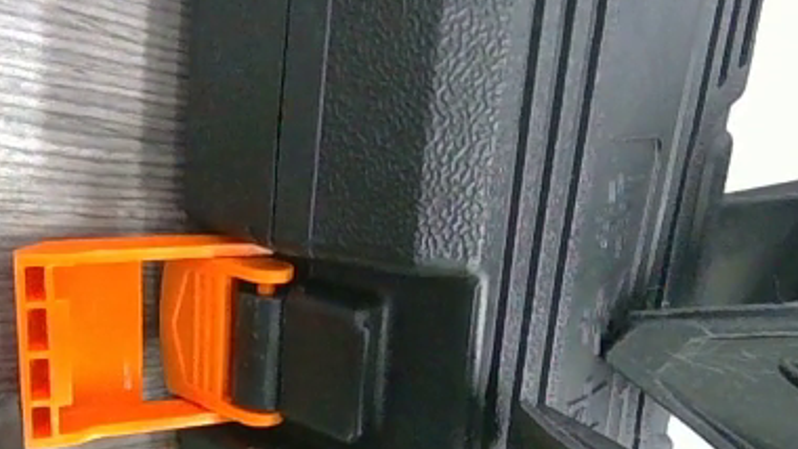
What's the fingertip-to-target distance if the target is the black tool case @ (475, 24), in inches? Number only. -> 2.9
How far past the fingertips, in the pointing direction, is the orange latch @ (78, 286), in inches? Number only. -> 0.5
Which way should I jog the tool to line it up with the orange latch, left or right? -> left
